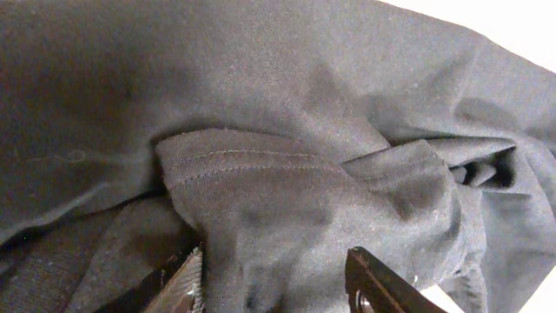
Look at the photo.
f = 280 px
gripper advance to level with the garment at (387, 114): 3.7 inches
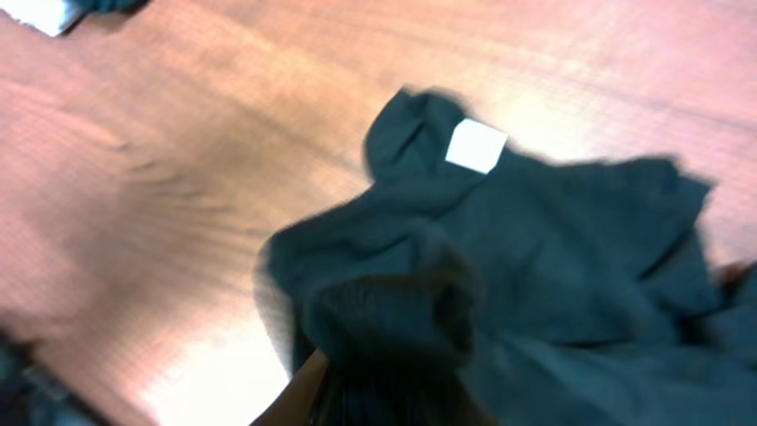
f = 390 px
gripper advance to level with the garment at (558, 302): 6.3 inches
